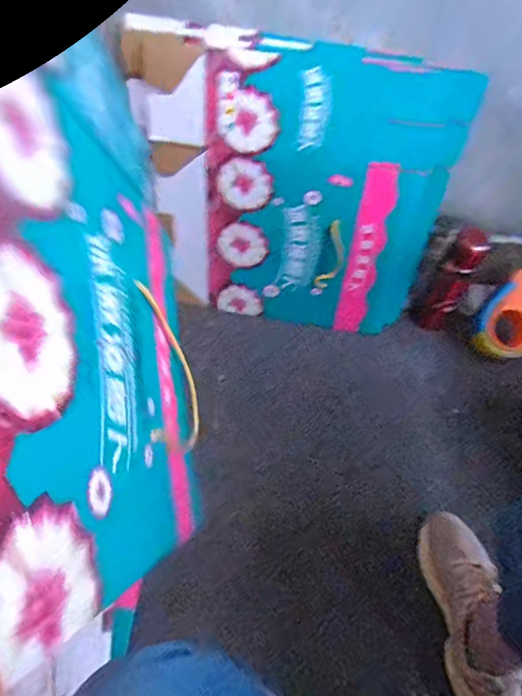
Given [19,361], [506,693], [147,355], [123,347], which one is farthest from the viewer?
[506,693]

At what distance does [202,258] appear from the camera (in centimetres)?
90.3

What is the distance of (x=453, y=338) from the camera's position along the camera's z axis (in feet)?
3.02

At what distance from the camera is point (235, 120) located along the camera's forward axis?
0.72 meters

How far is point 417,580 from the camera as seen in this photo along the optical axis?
2.340ft

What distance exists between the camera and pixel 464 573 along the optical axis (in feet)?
2.14

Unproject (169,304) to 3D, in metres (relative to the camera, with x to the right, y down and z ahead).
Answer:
(-0.100, -0.047, 0.503)

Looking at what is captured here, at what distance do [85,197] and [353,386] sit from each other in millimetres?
707

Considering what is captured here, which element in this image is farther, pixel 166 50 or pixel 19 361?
pixel 166 50

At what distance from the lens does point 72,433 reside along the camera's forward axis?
267mm

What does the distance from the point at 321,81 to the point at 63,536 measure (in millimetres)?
673

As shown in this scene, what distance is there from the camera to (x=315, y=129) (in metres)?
0.71

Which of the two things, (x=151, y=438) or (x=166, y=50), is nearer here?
(x=151, y=438)

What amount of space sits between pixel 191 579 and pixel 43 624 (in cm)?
55.6

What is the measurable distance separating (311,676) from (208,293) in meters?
0.67

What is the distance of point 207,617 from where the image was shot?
68.8cm

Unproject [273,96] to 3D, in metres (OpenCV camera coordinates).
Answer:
(0.018, -0.377, 0.693)

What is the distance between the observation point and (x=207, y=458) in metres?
0.83

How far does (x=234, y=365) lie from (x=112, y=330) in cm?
57.1

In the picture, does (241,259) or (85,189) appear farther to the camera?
(241,259)

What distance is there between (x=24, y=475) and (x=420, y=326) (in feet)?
2.74

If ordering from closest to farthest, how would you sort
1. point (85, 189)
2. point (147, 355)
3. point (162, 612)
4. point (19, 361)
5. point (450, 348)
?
point (19, 361)
point (85, 189)
point (147, 355)
point (162, 612)
point (450, 348)

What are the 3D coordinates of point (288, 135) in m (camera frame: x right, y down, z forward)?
(0.043, -0.333, 0.726)
